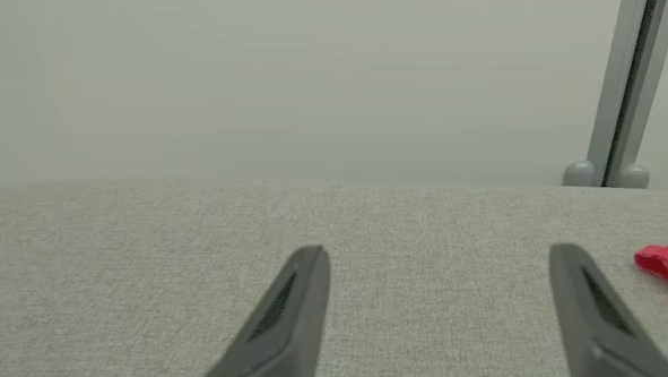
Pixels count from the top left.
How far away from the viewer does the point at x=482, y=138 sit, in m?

0.701 metres.

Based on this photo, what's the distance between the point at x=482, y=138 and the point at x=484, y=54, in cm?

10.9 centimetres.

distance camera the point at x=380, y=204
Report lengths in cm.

36.2 centimetres.

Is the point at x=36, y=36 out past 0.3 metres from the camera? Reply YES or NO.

YES.

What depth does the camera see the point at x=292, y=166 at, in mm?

762 millimetres.

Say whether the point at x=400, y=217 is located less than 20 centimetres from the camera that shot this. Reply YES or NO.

NO.

